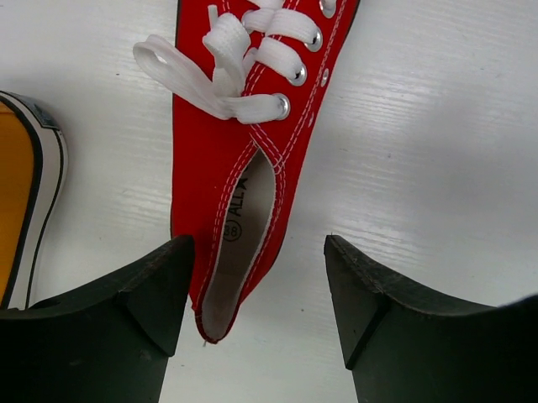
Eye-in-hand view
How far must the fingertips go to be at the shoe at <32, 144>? The gap is 13.1 cm.
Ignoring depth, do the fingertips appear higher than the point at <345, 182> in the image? No.
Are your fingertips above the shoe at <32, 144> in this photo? No.
